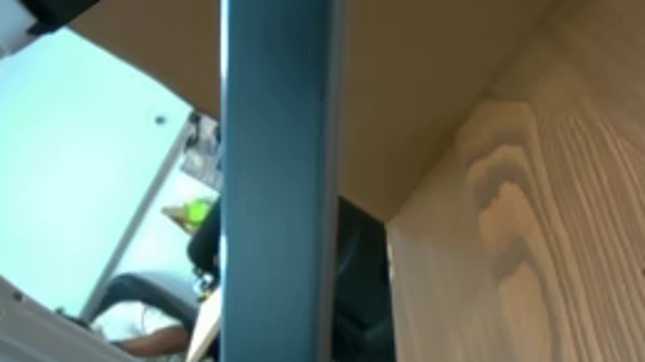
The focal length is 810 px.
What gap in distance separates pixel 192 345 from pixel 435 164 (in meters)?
2.046

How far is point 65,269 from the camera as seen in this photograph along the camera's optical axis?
292.0 cm

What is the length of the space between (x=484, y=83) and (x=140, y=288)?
7.676 feet

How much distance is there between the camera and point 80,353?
0.415 meters

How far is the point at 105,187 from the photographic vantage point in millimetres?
2814

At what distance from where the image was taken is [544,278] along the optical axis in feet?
1.912

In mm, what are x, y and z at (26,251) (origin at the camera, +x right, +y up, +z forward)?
(-1039, -256, 2890)

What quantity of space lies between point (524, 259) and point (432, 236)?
20.9 centimetres

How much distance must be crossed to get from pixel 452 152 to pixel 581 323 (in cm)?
41.2

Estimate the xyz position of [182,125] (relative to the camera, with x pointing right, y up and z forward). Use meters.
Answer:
(-0.457, 0.177, 2.740)

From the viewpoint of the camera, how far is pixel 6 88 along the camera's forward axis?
2.687 m

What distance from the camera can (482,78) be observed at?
891mm

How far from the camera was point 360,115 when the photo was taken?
0.921 meters

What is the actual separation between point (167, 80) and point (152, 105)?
185.5 cm

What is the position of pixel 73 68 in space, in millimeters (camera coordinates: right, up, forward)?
(-787, 350, 2674)

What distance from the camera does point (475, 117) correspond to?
35.46 inches

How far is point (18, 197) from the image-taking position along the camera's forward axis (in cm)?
281.8
